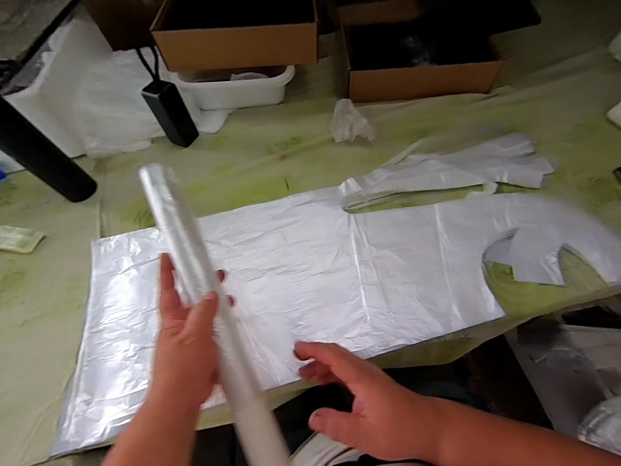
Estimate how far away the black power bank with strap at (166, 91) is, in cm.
55.9
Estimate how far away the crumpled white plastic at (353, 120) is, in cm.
61.1
